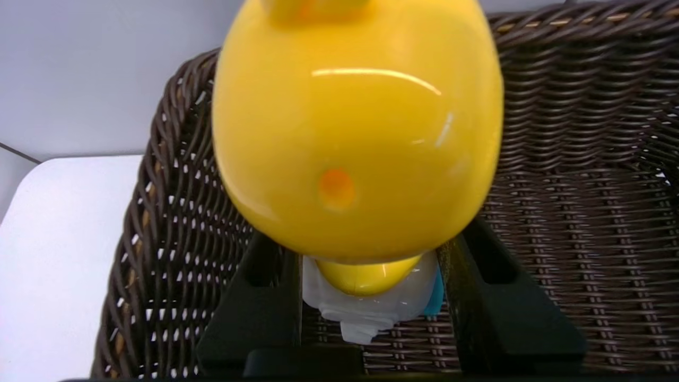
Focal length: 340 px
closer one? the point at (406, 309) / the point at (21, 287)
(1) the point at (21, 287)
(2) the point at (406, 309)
(2)
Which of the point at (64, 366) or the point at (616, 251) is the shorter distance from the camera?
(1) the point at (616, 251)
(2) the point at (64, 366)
(1)
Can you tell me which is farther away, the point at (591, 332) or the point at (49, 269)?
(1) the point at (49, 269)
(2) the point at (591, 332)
(1)
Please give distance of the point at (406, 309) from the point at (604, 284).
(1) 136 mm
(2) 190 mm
(1)
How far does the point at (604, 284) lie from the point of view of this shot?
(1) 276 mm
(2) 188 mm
(2)
